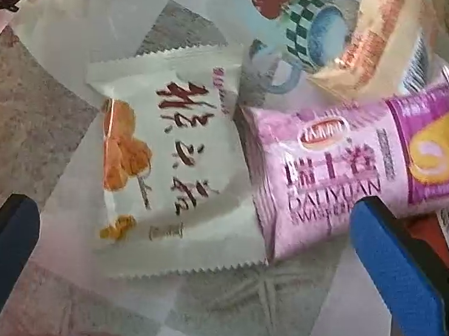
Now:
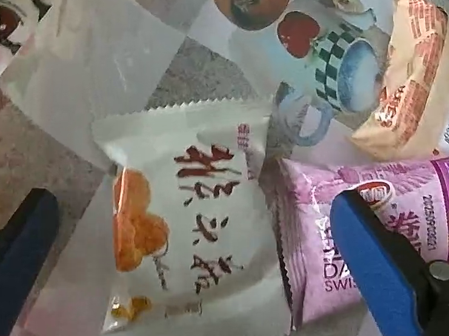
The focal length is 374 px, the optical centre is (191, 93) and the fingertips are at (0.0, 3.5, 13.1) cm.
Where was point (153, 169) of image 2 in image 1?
[138, 101]
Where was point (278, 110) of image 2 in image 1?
[251, 63]
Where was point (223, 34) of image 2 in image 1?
out of view
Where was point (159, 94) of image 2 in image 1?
[146, 45]
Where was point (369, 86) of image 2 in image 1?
[338, 46]
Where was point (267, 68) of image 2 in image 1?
[241, 27]
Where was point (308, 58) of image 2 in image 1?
[280, 19]
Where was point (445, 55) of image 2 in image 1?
[405, 13]
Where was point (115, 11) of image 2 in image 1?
out of view
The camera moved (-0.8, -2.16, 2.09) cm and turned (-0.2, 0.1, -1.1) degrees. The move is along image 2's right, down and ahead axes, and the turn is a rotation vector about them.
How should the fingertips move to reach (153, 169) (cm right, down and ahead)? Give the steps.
In image 1: (138, 101)
Lens distortion: small
Corrected for the turn = (138, 101) rotated by (0.2, -0.1, 1.1) degrees = (137, 99)
Disparity in y = 99 - 169 = -70 px
Pixels from centre = 99 - 93 = 6 px
Depth = (focal length * move down - pixels from centre * move ahead) / disparity = (374 * (-2.16) - 6 * 2.09) / (-70) = (-807.84 - 12.54) / (-70) = -820.38 / (-70) = 11.7 cm
Right of the camera = (x - centre x) * depth / focal length = (153 - 191) * 11.7 / 374 = -1.2 cm
Down from the camera = (y - centre y) * depth / focal length = (169 - 93) * 11.7 / 374 = 2.4 cm
Offset = (right, down, depth) - fingertips = (-1.2, 2.4, 11.7) - (0.0, 3.5, 13.1) = (-1.2, -1.1, -1.4) cm
If I closed now, would that point be between the fingertips? maybe
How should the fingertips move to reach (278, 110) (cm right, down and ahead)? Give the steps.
In image 1: (251, 63)
Lens distortion: small
Corrected for the turn = (251, 63) rotated by (0.2, -0.1, 1.1) degrees = (251, 63)
Disparity in y = 63 - 110 = -47 px
Pixels from centre = 63 - 93 = -30 px
Depth = (focal length * move down - pixels from centre * move ahead) / disparity = (374 * (-2.16) - (-30) * 2.09) / (-47) = (-807.84 - (-62.7)) / (-47) = -745.14 / (-47) = 15.9 cm
Right of the camera = (x - centre x) * depth / focal length = (278 - 191) * 15.9 / 374 = 3.7 cm
Down from the camera = (y - centre y) * depth / focal length = (110 - 93) * 15.9 / 374 = 0.7 cm
Offset = (right, down, depth) - fingertips = (3.7, 0.7, 15.9) - (0.0, 3.5, 13.1) = (3.7, -2.8, 2.8) cm
If I closed now, would that point be between the fingertips? no
